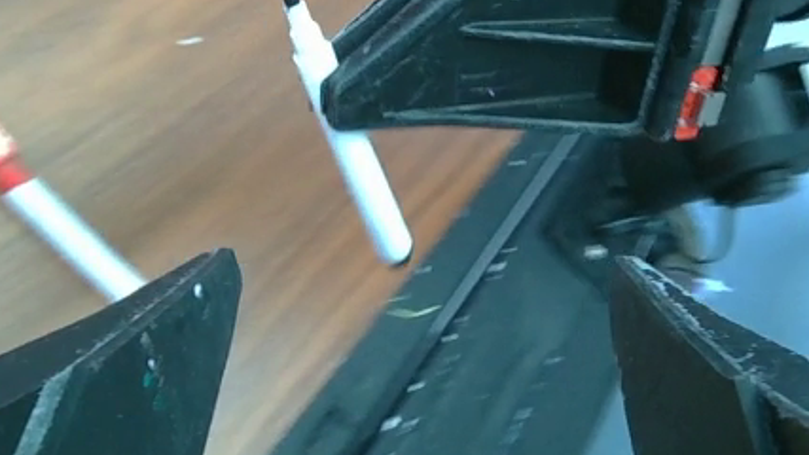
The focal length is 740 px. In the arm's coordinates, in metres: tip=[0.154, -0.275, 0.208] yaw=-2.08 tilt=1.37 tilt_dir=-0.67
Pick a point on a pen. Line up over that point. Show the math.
Pen: pixel (317, 61)
Spot straight below the gripper: (121, 391)
Error right in the picture ≈ -0.019 m (as if seen from straight overhead; perspective puts the point's pixel right of the landing spot)
Error up in the picture ≈ 0.049 m
Picture right, in the arm's axes = (cos(yaw), sin(yaw)) = (cos(-2.08), sin(-2.08)) = (-0.487, -0.873)
Picture up, in the arm's axes = (-sin(yaw), cos(yaw)) = (0.873, -0.487)
Move = error right × picture right + error up × picture up = -0.019 × (-0.487, -0.873) + 0.049 × (0.873, -0.487) = (0.052, -0.007) m
Goal = tip + move = (0.154, -0.275) + (0.052, -0.007) = (0.206, -0.282) m
Distance to move = √(0.052² + (-0.007)²) = 0.052 m
Lined up before the move (within 0.02 m)? 0.052 ≥ 0.02, so no
